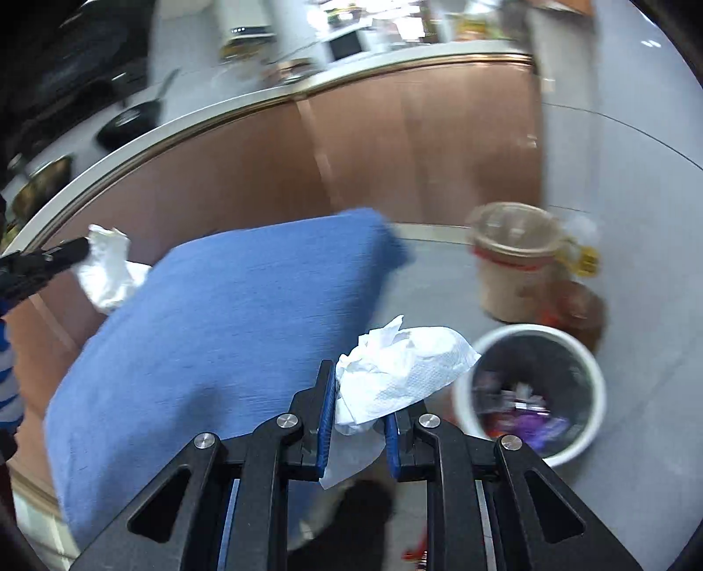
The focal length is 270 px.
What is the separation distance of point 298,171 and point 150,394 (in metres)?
1.005

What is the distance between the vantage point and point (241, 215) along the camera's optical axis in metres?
0.837

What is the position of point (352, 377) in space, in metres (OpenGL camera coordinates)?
(-0.002, -0.031, -0.103)

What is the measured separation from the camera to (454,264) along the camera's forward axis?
998 millimetres

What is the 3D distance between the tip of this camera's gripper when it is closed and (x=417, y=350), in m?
0.039

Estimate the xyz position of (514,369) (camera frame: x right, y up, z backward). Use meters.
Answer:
(0.309, -0.137, -0.460)

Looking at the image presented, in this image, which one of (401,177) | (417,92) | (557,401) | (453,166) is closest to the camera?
(557,401)

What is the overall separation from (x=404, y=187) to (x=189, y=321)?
3.126 ft

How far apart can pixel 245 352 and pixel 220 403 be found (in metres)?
0.059

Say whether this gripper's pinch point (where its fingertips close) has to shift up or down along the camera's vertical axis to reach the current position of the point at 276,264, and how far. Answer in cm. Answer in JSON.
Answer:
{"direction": "up", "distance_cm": 8.4}

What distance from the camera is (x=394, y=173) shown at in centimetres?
99.7

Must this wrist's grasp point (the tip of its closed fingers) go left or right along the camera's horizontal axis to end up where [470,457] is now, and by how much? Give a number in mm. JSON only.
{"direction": "right", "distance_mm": 29}

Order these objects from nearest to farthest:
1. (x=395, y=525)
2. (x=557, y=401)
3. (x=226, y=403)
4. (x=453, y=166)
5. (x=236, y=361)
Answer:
(x=226, y=403)
(x=236, y=361)
(x=557, y=401)
(x=395, y=525)
(x=453, y=166)

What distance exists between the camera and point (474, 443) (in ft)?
0.223

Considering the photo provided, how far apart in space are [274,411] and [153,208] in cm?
71.8

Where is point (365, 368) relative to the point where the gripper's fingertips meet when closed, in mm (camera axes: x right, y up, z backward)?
(2, 10, 25)

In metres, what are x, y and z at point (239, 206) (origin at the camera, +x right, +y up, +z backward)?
(-0.399, 0.315, -0.822)

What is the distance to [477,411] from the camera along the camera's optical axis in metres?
0.410

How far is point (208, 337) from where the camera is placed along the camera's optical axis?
28.1 cm

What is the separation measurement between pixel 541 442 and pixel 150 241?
1.017 m

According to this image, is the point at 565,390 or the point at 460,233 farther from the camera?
the point at 460,233

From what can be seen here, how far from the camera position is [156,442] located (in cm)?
18.1

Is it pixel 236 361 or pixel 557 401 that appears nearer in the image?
pixel 236 361

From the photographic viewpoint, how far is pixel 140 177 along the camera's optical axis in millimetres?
506

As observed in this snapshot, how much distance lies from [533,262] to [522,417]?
0.353 metres

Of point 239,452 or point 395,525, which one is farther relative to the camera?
point 395,525

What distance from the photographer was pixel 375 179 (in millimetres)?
1059
